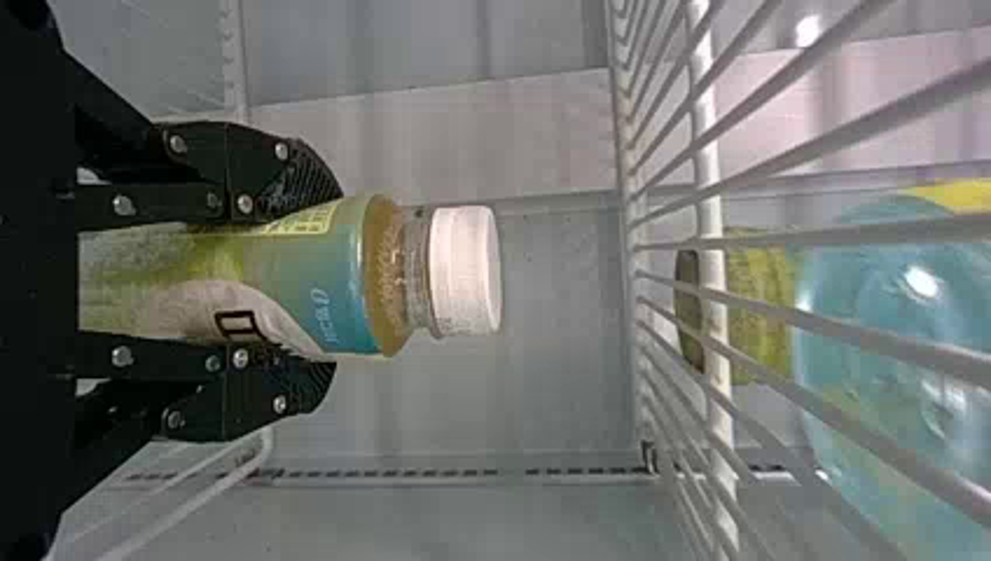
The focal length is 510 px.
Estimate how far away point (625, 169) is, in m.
0.337
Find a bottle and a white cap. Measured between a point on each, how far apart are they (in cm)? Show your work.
Bottle: pixel (363, 272), depth ~ 14.0 cm
White cap: pixel (466, 262), depth ~ 14.4 cm
Offset across the image ~ 2.8 cm
Depth offset = 14.4 - 14.0 = 0.4 cm
Total distance = sqrt(offset across the image**2 + depth offset**2) = sqrt(2.8**2 + 0.4**2) = 2.8 cm
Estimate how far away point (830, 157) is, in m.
0.331
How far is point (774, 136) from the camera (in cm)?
33.3
